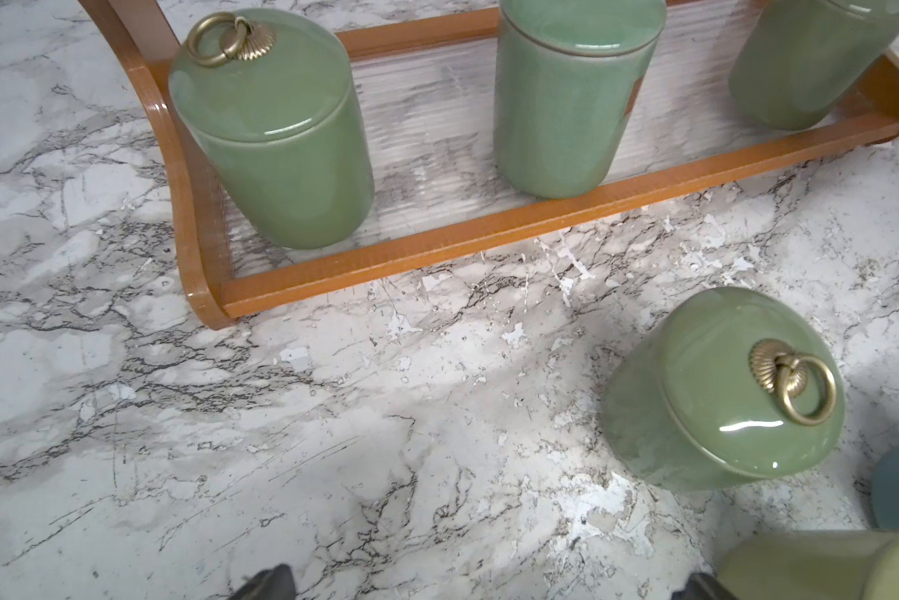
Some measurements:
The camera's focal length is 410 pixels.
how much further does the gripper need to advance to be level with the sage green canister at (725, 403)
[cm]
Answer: 6.3
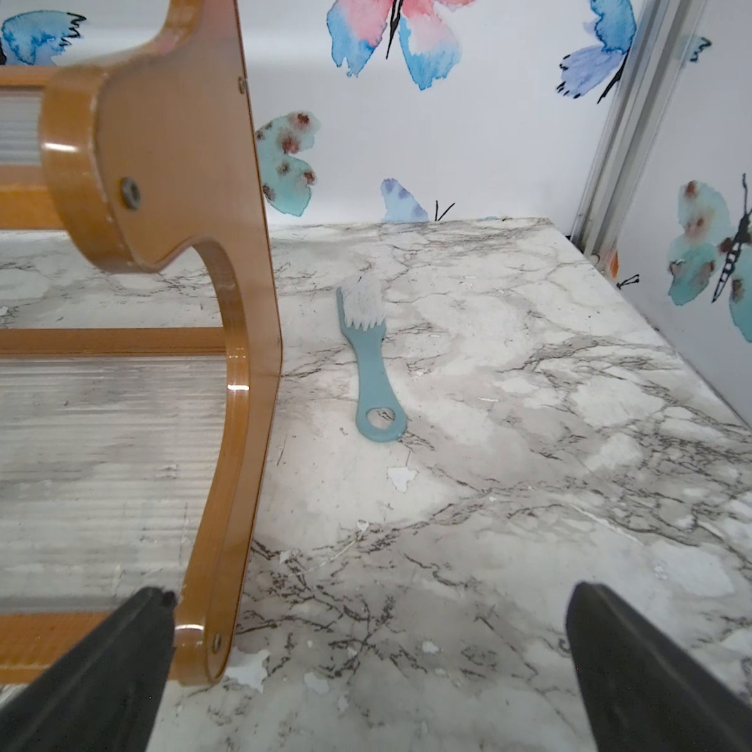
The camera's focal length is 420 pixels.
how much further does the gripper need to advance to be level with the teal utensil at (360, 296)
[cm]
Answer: 26.4
